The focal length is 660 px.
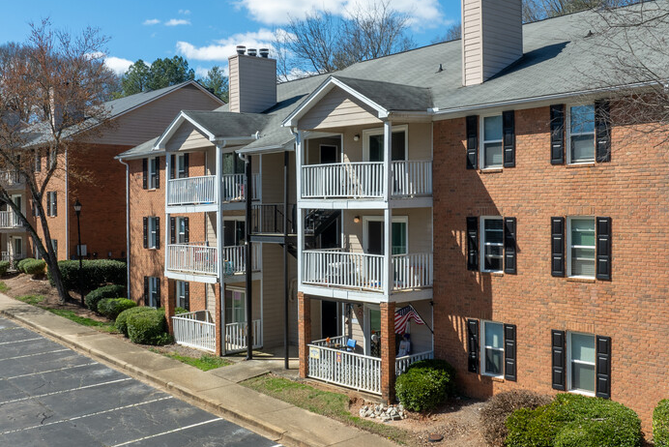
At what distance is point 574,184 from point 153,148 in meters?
16.5

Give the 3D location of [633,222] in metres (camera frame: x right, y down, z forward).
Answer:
(6.17, -0.04, 13.71)

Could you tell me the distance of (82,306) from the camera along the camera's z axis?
31.6 meters

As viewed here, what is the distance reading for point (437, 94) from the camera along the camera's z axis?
59.0 feet

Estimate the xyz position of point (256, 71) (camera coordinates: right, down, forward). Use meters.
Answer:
(-3.20, -6.27, 27.00)

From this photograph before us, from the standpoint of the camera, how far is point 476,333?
16645mm

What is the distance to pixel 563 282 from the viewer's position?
1488 centimetres

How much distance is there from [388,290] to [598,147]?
6060mm

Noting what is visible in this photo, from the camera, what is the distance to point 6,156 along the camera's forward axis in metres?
29.7

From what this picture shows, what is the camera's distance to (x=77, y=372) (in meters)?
20.9

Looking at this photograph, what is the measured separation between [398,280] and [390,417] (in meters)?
3.39

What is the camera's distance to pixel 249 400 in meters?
17.7

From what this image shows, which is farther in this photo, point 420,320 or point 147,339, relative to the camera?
point 147,339

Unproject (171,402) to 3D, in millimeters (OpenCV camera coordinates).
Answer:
(-4384, 4816, 17925)

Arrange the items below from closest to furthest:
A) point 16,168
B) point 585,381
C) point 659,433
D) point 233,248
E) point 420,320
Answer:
point 659,433 → point 585,381 → point 420,320 → point 233,248 → point 16,168

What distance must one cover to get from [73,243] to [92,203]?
7.61ft

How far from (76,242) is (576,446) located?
29776mm

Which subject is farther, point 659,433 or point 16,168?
point 16,168

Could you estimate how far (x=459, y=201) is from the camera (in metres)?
16.9

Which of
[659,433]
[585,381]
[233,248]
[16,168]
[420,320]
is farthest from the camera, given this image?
[16,168]

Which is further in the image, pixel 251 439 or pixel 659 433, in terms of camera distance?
pixel 251 439

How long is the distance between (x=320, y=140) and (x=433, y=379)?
28.9ft

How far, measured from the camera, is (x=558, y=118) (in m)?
14.8
